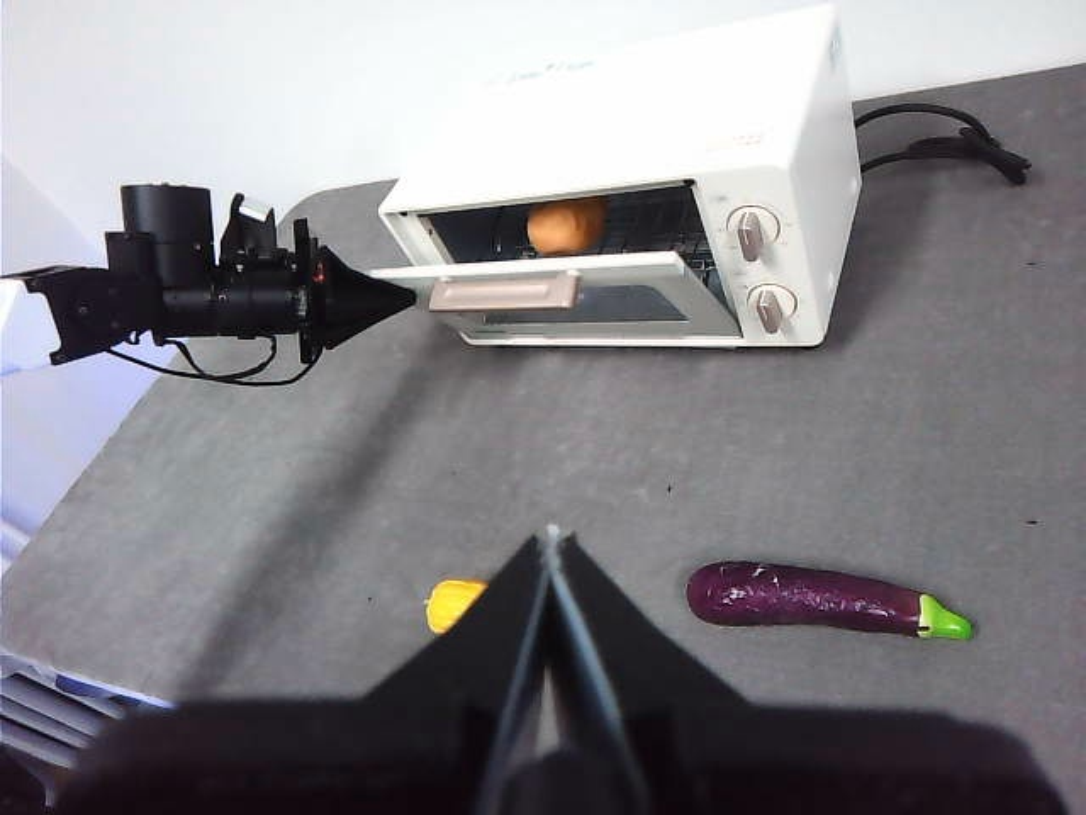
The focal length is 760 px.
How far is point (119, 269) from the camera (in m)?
0.553
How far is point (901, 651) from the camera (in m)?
0.476
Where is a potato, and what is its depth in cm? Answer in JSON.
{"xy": [569, 226], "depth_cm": 63.4}
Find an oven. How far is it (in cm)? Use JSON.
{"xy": [677, 102], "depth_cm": 58.7}
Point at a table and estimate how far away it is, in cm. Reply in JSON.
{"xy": [951, 444], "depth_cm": 55.1}
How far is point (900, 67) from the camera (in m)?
0.822
